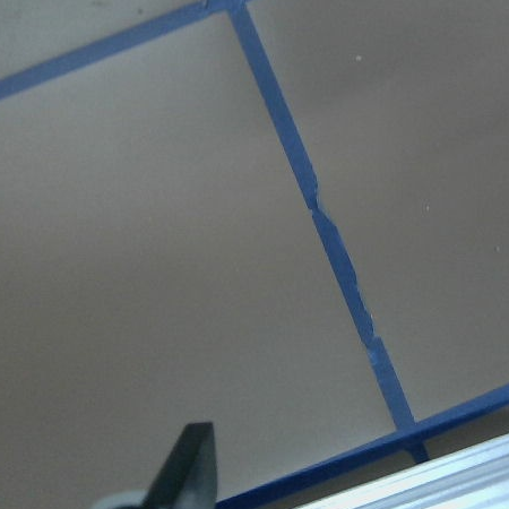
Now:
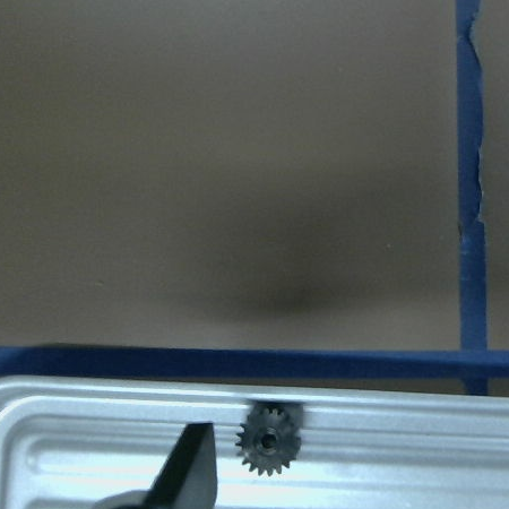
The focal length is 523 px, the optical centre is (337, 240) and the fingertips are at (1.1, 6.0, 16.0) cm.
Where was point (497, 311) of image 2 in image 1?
[412, 393]
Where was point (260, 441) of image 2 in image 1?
out of view
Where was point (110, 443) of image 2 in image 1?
out of view
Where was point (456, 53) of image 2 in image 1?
[314, 223]
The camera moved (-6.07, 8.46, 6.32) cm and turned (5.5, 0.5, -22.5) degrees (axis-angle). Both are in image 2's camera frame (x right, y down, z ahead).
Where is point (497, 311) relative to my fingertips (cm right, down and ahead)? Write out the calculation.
Same point in image 1: (412, 393)
Lens distortion: small
Corrected for the turn = (412, 393) rotated by (-5.5, -0.5, 22.5) degrees = (334, 465)
Shift in x = 334 − 497 = -163 px
Pixels from centre = 334 − 337 = -3 px
Depth = (focal length × move right − pixels from centre × move ahead) / shift = (523 × (-6.07) − (-3) × 6.32) / (-163) = (-3174.61 − (-18.96)) / (-163) = -3155.65 / (-163) = 19.4 cm
Right of the camera = (x − centre x) × depth / focal length = (497 − 337) × 19.4 / 523 = 5.9 cm
Down from the camera = (y − centre y) × depth / focal length = (311 − 240) × 19.4 / 523 = 2.6 cm
From the fingertips = (right, down, depth) − fingertips = (5.9, 2.6, 19.4) − (1.1, 6.0, 16.0) = (4.8, -3.4, 3.4) cm
Is that point where the fingertips would close? no
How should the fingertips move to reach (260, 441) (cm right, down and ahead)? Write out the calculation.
Same point in image 1: out of view, so can't triangulate
Depth ≈ 17.6 cm
Right of the camera = (x − centre x) × depth / focal length = (260 − 337) × 17.6 / 523 = -2.6 cm
Down from the camera = (y − centre y) × depth / focal length = (441 − 240) × 17.6 / 523 = 6.8 cm
From the fingertips = (right, down, depth) − fingertips = (-2.6, 6.8, 17.6) − (1.1, 6.0, 16.0) = (-3.7, 0.8, 1.6) cm
Is that point where the fingertips would close? no
